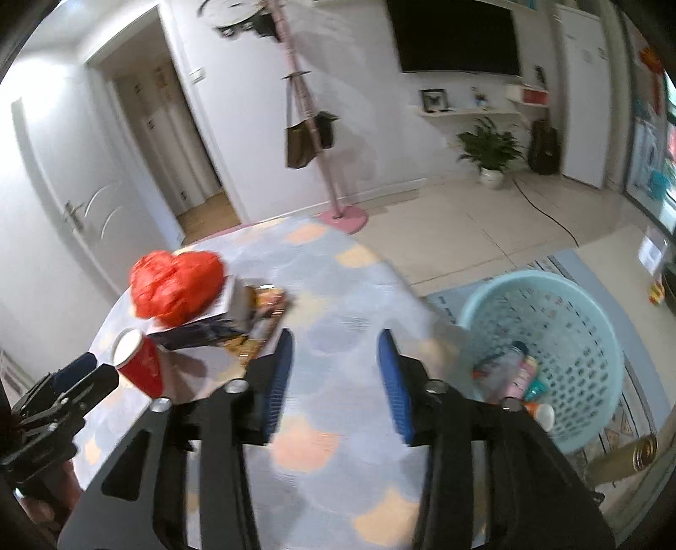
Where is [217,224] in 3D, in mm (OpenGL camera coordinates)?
(-1196, 511, -2367)

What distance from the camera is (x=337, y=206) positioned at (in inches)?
66.89

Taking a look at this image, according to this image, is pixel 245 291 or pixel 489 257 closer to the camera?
pixel 245 291

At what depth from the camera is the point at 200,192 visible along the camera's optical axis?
9.737 feet

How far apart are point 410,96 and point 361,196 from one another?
83.7 cm

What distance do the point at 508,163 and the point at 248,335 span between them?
2443mm

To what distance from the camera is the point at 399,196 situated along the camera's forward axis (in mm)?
1845

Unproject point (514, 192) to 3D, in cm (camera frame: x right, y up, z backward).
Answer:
(135.9, 63.4, -159.1)

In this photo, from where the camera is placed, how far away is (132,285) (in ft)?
0.797

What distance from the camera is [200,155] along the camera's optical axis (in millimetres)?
2822

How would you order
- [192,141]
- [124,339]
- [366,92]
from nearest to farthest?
[124,339]
[366,92]
[192,141]

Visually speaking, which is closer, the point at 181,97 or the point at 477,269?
the point at 477,269

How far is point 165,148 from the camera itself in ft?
7.949

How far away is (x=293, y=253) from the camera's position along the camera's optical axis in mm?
344

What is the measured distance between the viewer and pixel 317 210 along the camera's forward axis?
1.900 meters

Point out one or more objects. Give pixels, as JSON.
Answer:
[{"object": "window", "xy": [666, 186]}]

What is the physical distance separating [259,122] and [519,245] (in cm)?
176.9

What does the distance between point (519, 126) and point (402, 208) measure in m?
1.377
